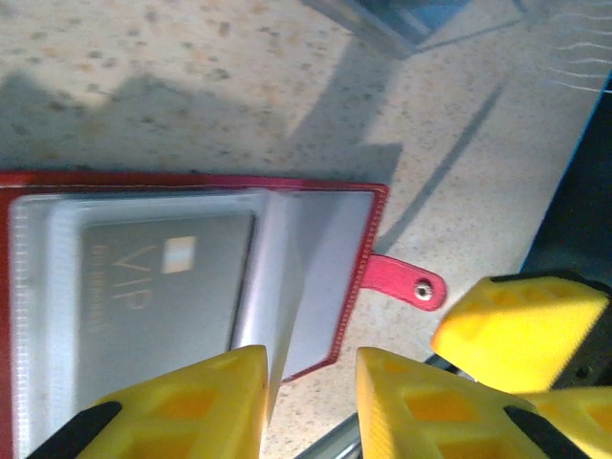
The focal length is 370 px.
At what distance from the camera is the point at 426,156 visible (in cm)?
21.2

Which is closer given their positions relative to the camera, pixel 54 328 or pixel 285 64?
pixel 54 328

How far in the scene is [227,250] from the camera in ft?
0.39

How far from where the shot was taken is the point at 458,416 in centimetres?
6.6

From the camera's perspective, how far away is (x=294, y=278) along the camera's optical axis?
0.15 m

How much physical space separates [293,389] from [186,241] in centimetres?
13.7

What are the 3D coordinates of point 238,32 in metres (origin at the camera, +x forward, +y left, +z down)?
(0.104, 0.019, -0.056)

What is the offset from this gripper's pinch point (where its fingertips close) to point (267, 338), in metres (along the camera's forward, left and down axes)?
(0.064, 0.018, 0.012)

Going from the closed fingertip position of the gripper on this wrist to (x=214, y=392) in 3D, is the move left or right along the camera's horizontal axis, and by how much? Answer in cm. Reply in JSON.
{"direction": "left", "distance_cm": 1.8}

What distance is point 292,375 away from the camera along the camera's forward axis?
18.6 cm

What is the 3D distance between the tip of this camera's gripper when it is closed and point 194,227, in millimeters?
50

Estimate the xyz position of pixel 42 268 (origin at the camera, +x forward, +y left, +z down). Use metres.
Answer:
(0.080, 0.057, 0.009)

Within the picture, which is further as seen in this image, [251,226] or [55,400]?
[251,226]

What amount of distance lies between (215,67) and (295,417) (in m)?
0.20

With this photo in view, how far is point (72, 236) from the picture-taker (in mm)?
82

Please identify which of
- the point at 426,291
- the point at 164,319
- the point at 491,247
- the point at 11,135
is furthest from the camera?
the point at 491,247

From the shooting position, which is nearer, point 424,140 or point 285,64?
point 285,64

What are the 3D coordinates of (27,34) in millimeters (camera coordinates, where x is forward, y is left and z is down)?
(74, 56, -39)

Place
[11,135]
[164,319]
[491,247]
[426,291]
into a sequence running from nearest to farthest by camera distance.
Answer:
[11,135], [164,319], [426,291], [491,247]

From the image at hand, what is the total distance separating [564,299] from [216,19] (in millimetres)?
151

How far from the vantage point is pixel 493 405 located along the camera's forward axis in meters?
0.06

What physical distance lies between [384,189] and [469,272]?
236 millimetres

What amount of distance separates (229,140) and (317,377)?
162mm

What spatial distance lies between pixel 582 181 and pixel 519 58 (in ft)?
1.25

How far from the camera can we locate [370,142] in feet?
0.55

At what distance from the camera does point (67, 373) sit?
94mm

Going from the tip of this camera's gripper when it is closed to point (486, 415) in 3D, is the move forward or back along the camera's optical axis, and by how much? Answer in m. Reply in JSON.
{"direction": "back", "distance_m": 0.034}
